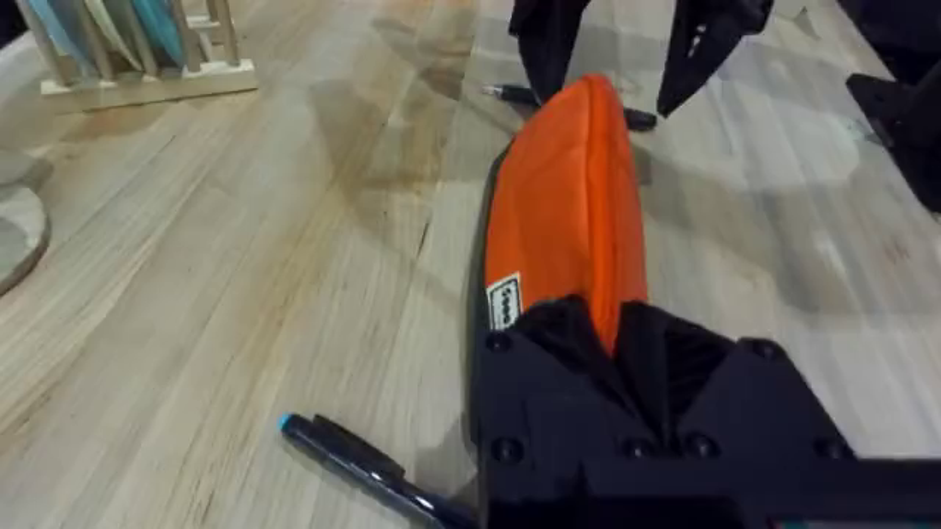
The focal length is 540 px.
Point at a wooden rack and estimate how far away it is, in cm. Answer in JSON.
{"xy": [213, 74], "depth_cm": 36.4}
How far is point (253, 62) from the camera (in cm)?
40.8
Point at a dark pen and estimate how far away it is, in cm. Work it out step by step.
Pixel: (331, 445)
Opposite edges: (368, 491), (389, 457)
Size in pixels = √((389 − 368)² + (491 − 457)²) = 40 px
Real size ≈ 1.6 cm
Depth = focal length × real size ÷ size in pixels = 540 × 1.6 ÷ 40 = 21.6 cm
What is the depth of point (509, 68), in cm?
46.2
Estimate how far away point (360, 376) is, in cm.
25.6
